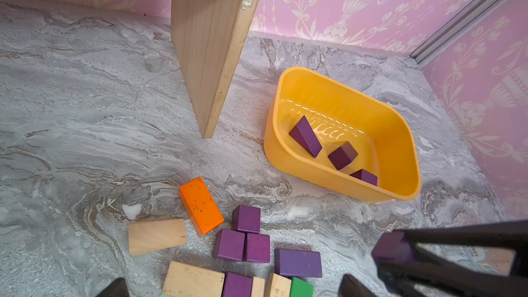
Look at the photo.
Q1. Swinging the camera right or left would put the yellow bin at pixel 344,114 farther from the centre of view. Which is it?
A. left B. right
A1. A. left

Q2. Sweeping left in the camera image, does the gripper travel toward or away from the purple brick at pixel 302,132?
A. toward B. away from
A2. B. away from

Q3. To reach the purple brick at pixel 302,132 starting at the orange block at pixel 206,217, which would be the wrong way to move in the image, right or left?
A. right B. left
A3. B. left

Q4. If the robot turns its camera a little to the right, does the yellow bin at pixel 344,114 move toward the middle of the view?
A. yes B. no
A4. A. yes

